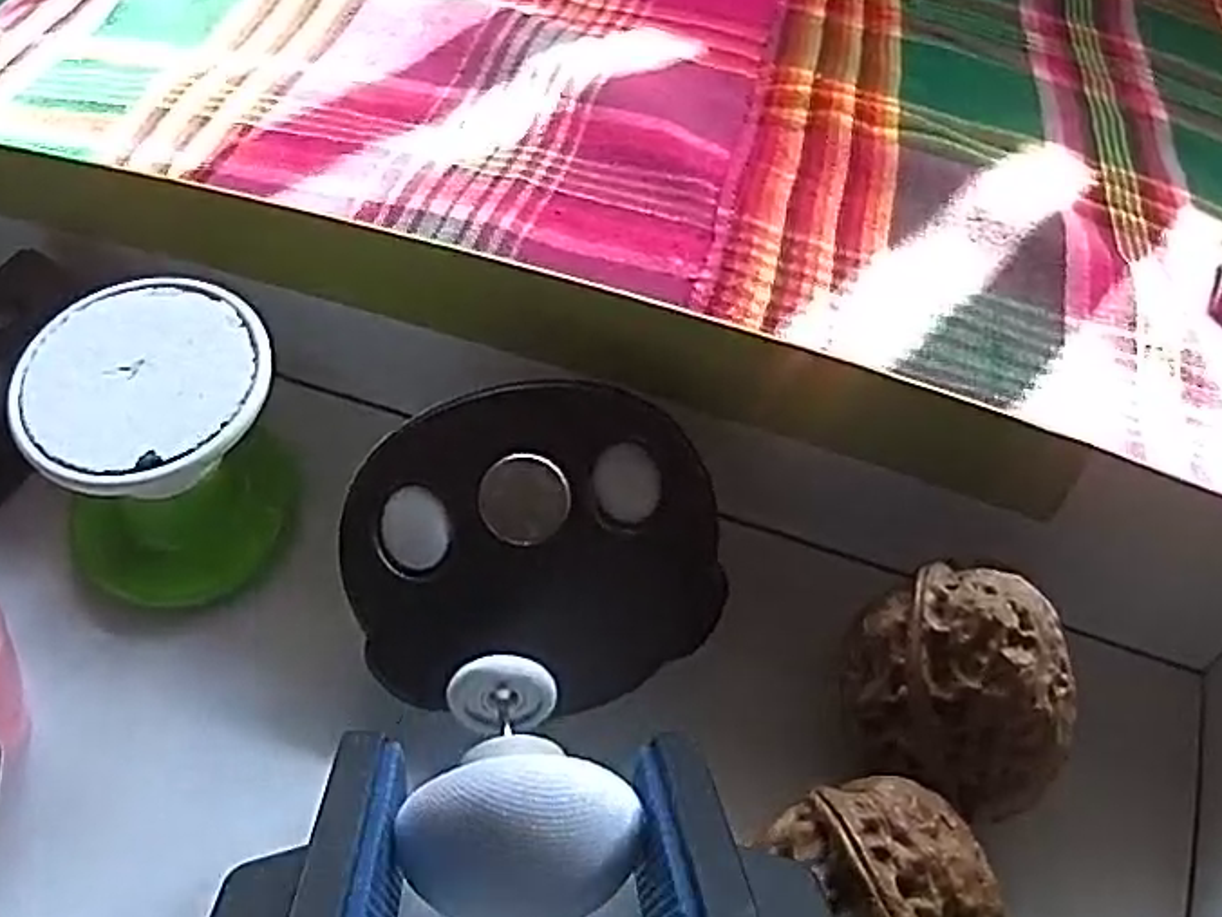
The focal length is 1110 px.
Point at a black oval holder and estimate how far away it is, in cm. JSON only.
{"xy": [601, 601], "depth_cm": 12.8}
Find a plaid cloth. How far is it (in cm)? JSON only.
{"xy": [841, 94], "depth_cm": 23.2}
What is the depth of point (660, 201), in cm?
20.3
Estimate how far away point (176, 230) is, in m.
0.156
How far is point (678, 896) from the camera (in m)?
0.090
